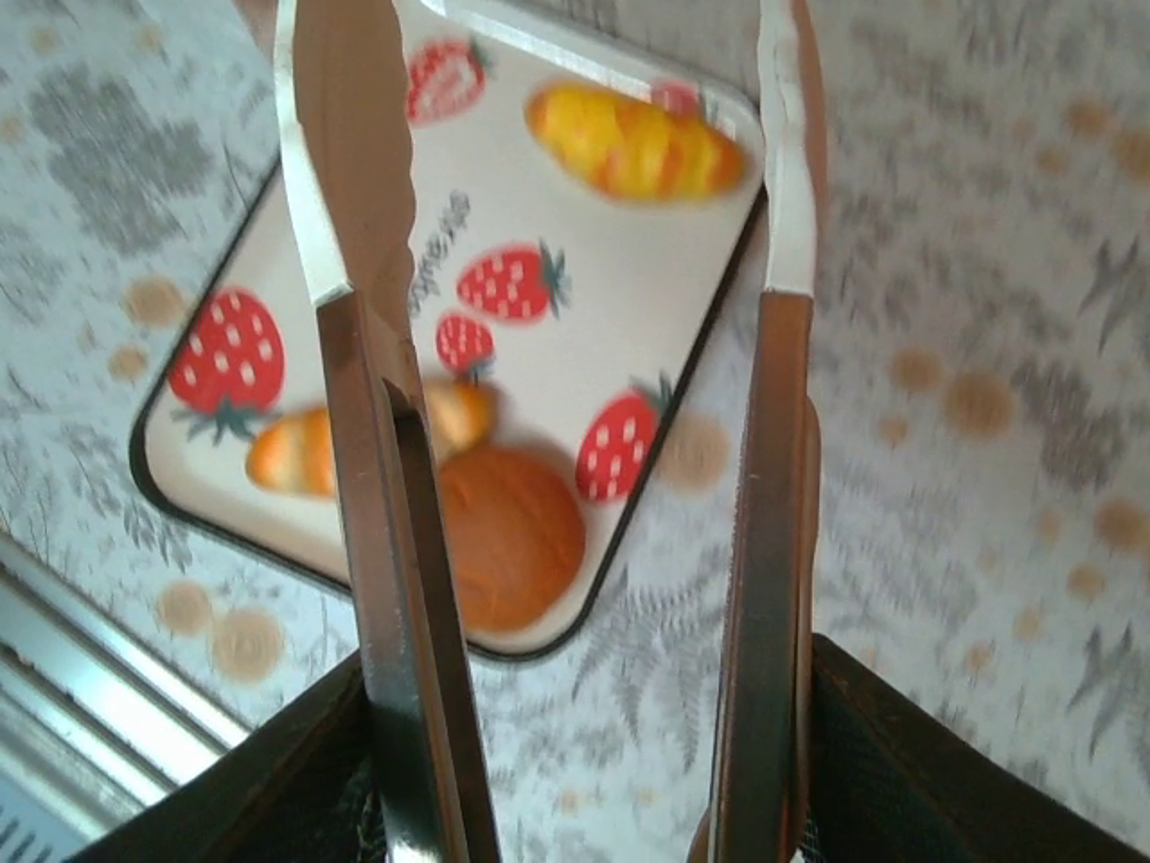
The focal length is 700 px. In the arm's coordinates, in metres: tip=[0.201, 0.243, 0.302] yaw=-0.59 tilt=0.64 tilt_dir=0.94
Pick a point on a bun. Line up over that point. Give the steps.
Bun: at (513, 542)
Going straight down, the gripper lands at: (572, 589)
Gap right in the picture ≈ -0.029 m
Gap up in the picture ≈ 0.024 m
Picture right, in the arm's axes = (cos(yaw), sin(yaw)) = (cos(-0.59), sin(-0.59)) = (0.831, -0.556)
Picture up, in the arm's axes = (-sin(yaw), cos(yaw)) = (0.556, 0.831)
Move = gap right * picture right + gap up * picture up = -0.029 * (0.831, -0.556) + 0.024 * (0.556, 0.831) = (-0.011, 0.036) m
Goal = tip + move = (0.201, 0.243) + (-0.011, 0.036) = (0.190, 0.279) m
Distance to move = sqrt((-0.011)^2 + 0.036^2) = 0.038 m
Lined up already (within 0.02 m)? 0.038 >= 0.02, so no
